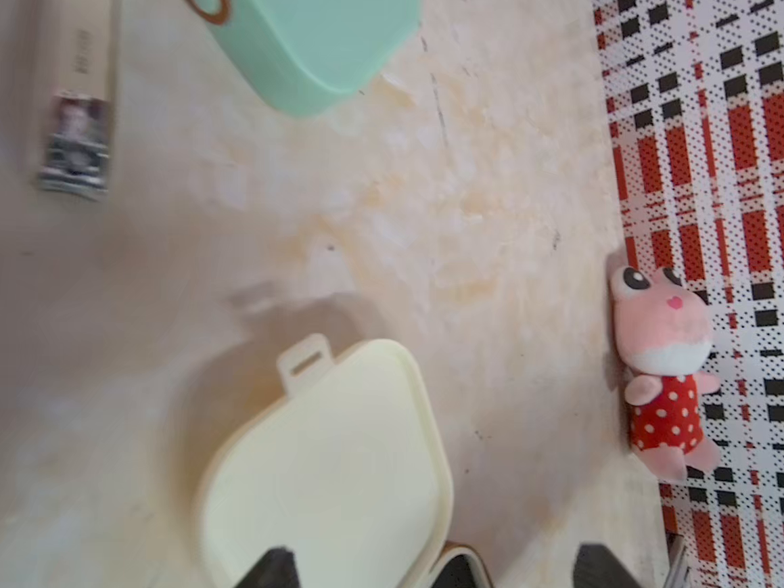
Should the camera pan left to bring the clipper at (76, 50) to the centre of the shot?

yes

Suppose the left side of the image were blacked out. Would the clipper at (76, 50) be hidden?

yes

